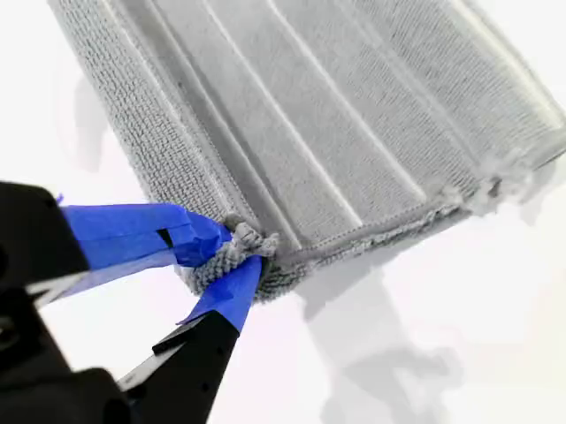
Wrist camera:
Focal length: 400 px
Estimate the camera's range to the spot at pixel [511, 388].
15.7 cm
In this photo, does the spot at pixel [496, 246] lie less than 23 cm from the point the shot was taken from? (yes/no)
yes
Which object has the greater depth, the spot at pixel [364, 361] or the spot at pixel [526, 341]?
the spot at pixel [364, 361]
